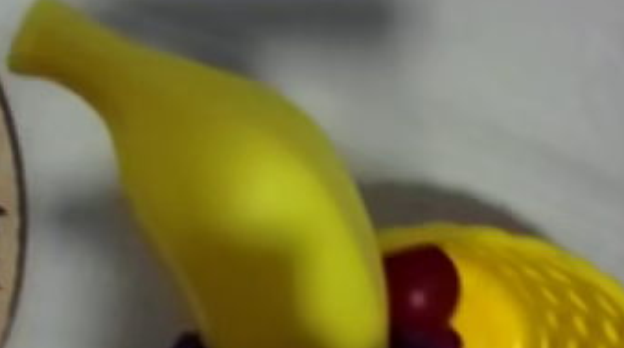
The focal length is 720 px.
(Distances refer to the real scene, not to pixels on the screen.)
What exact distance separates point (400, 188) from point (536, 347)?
11.5cm

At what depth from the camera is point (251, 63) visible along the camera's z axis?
354 millimetres

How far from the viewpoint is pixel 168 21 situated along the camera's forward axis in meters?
0.35

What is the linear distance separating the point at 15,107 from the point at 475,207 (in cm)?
24.3

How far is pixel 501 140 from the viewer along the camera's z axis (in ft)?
1.23

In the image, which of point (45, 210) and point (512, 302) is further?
point (512, 302)

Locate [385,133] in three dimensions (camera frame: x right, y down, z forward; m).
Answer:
(0.038, -0.021, 0.365)

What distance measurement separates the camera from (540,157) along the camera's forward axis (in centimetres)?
37.9

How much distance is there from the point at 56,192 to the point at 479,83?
22.6 centimetres

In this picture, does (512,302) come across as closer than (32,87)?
No

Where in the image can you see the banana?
[242, 251]

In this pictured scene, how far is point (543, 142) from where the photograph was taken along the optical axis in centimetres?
38.0

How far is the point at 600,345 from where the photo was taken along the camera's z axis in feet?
1.07

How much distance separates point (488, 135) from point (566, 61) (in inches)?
2.57

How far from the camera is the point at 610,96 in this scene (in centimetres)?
38.7

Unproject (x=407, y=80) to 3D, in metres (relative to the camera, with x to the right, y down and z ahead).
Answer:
(0.049, -0.049, 0.367)

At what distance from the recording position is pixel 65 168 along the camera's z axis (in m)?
0.34

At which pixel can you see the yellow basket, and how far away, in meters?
(554, 343), 0.356 meters
